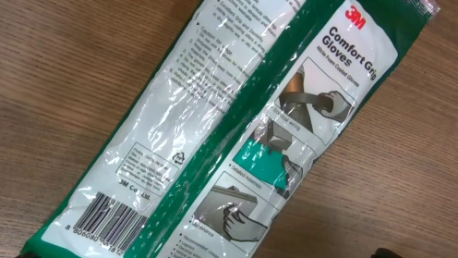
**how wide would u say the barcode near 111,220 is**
Roughly 36 mm.

